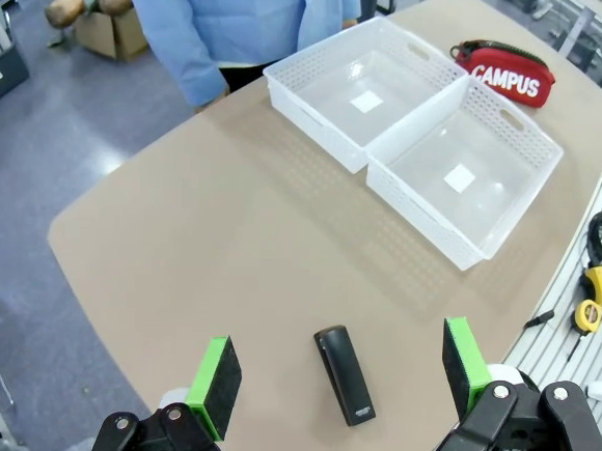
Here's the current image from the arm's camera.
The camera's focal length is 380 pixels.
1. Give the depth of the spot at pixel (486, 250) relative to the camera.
44.6 centimeters.
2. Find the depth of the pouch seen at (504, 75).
63.2 centimeters.
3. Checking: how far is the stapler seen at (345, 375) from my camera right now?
38.9 centimeters.
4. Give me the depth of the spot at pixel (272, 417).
39.9 centimeters.
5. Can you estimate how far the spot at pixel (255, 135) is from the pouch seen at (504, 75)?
50.3 centimeters.
